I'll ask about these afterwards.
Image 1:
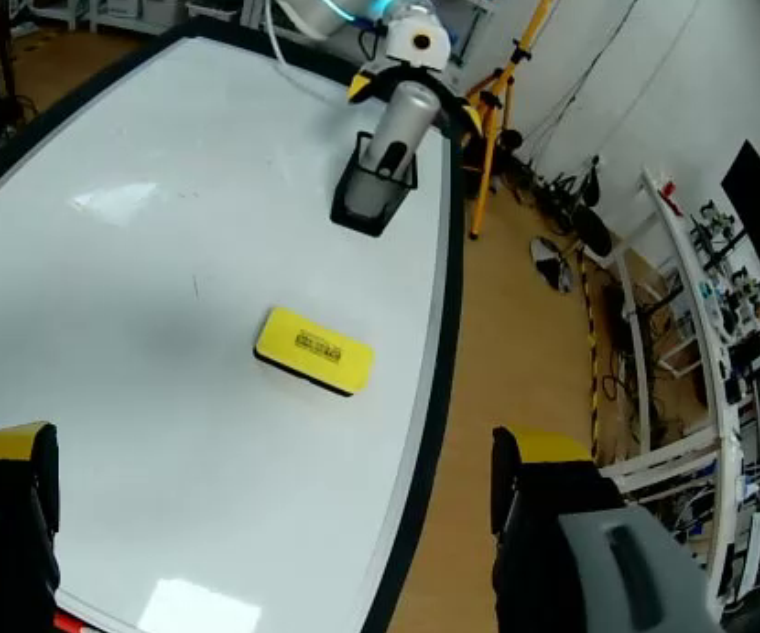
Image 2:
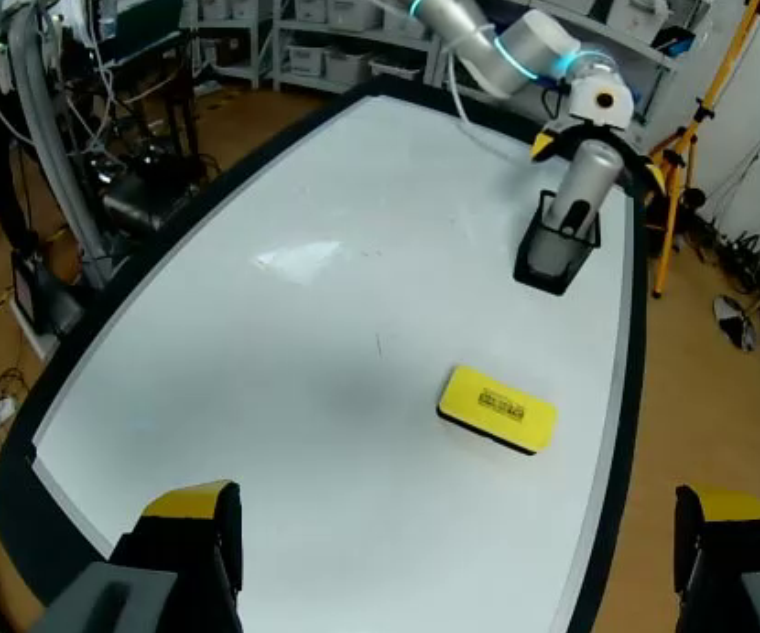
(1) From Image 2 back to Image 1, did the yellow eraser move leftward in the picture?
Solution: yes
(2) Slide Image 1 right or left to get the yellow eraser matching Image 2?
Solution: right
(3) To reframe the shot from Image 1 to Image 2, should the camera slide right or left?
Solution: left
